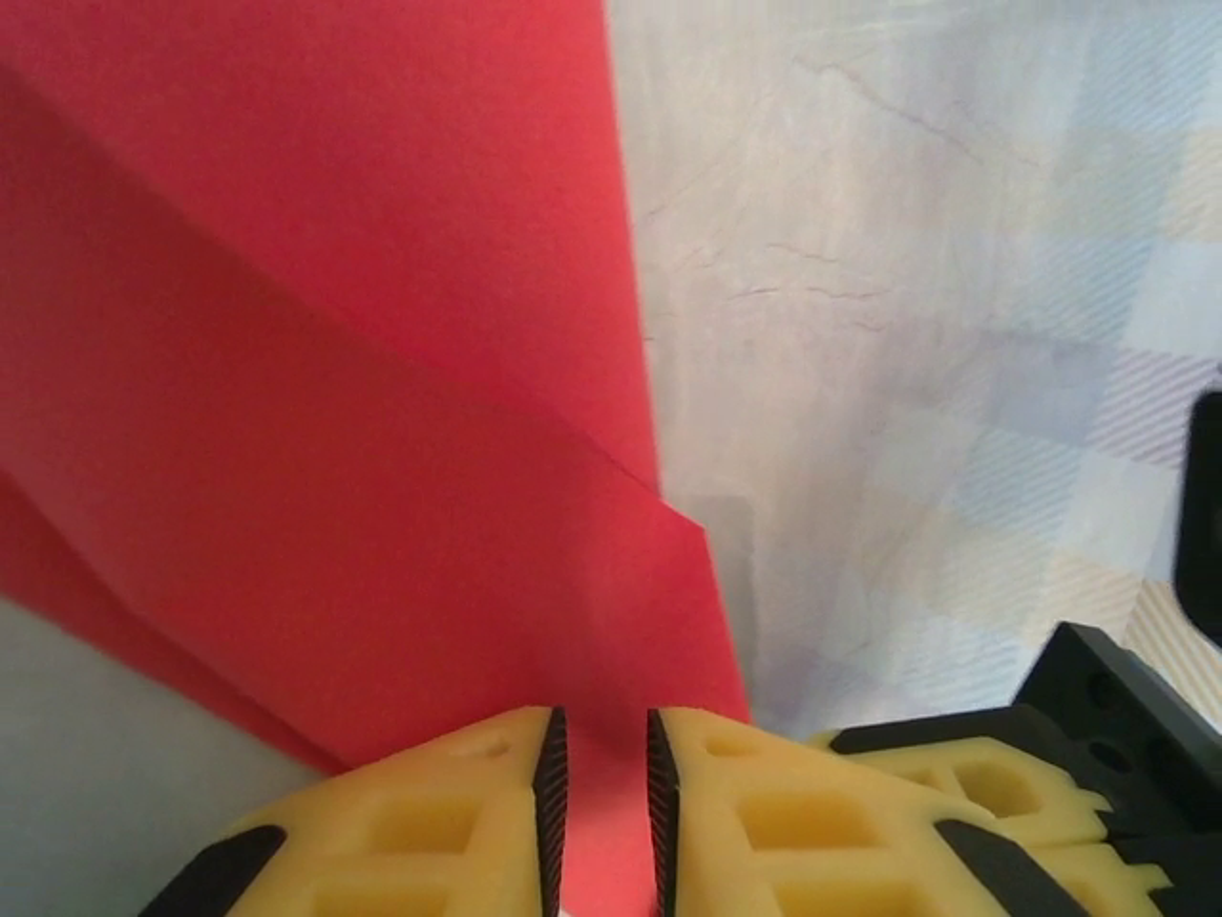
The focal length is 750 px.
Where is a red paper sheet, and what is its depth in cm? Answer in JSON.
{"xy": [401, 558], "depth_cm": 7.5}
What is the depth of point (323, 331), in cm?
6.4
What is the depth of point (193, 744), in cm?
6.8
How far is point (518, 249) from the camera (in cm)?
7.6
